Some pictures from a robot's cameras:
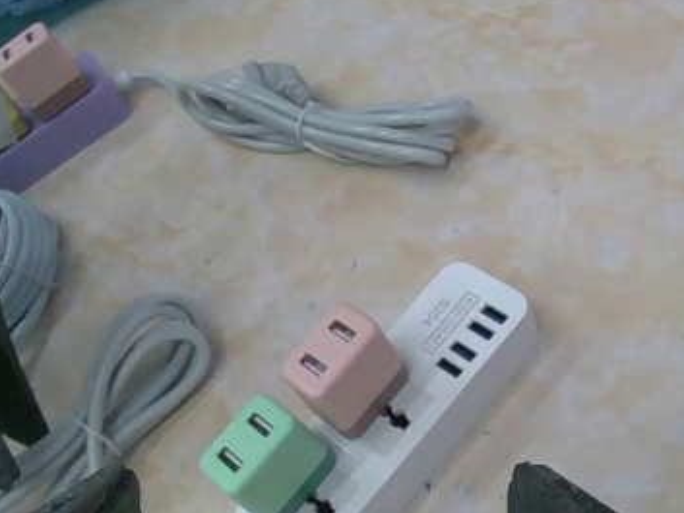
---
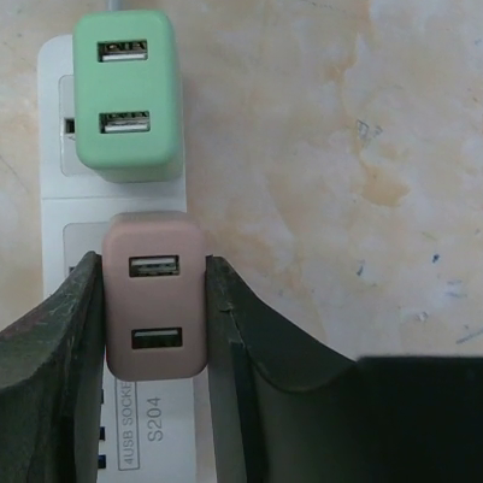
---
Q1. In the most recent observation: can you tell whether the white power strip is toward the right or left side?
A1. left

